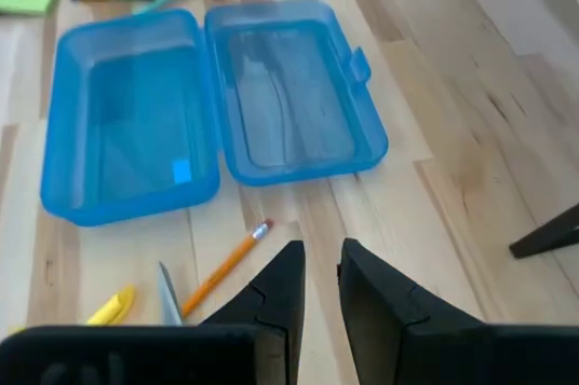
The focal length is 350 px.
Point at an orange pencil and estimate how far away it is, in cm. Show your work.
Position in the image: (239, 252)
Opposite edges: (181, 313), (271, 220)
Apparent span = √((271 − 181)² + (313 − 220)²) = 129 px
Actual span ≈ 9.7 cm
Distance = focal length × actual span ÷ apparent span = 350 × 9.7 ÷ 129 = 26.3 cm
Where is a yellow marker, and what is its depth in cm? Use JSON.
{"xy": [112, 313], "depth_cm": 25.4}
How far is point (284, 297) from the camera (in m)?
0.068
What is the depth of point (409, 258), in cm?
26.9
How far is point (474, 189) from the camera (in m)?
0.293
